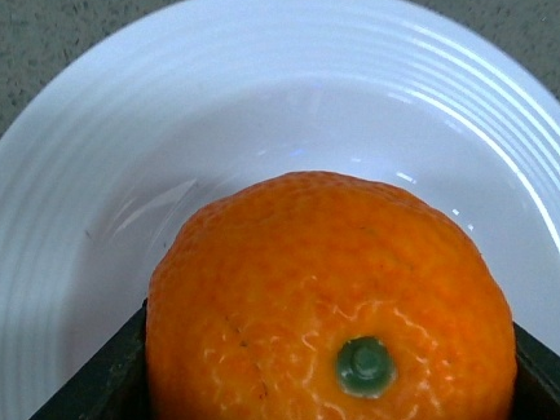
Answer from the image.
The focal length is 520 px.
(1) Judging by depth only, is the white ribbed plate seen at (38,177) nearer to the viewer than pixel (423,259)?
Options: Yes | No
Solution: No
(2) What's the distance between pixel (229,12) and pixel (423,259)?
Options: 2 in | 8 in | 4 in | 1 in
Solution: 4 in
(3) Along the viewing direction, how far away is pixel (255,410)?
Options: 6 in | 24 in | 3 in | 11 in
Solution: 3 in
